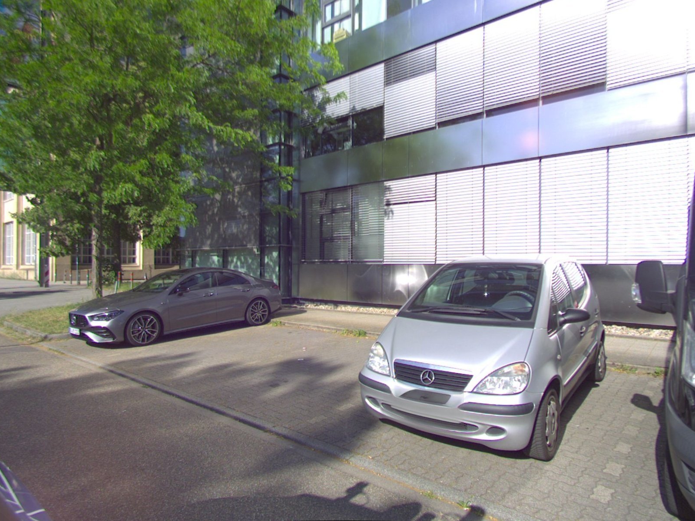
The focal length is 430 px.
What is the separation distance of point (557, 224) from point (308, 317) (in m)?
6.01

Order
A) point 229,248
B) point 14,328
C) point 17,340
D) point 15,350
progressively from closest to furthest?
point 15,350 → point 17,340 → point 14,328 → point 229,248

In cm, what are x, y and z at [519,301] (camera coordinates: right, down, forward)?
(228, 54, 576)

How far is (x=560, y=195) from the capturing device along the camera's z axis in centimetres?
902

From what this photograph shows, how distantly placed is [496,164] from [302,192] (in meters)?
6.30

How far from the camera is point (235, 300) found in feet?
31.8

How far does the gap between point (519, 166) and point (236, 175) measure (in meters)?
9.55

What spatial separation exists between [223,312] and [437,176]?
612cm

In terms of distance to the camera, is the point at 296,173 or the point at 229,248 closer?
the point at 296,173

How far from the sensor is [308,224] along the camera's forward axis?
1409cm

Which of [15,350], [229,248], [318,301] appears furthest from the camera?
[229,248]

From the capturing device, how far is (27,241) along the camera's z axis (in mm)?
33959

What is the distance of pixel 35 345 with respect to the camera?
8605 mm

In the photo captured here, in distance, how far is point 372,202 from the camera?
12.7m

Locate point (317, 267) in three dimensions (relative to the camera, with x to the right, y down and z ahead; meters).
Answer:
(-0.95, 0.21, 13.60)

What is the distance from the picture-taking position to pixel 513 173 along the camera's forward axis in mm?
9638

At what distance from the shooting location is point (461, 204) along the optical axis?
10.4 meters

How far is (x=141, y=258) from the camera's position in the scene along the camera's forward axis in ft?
114

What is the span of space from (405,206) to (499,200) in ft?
8.33

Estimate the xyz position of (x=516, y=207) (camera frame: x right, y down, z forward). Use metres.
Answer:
(3.75, -1.14, 9.64)

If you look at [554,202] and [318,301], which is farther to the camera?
[318,301]

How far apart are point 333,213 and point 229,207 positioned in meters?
4.39
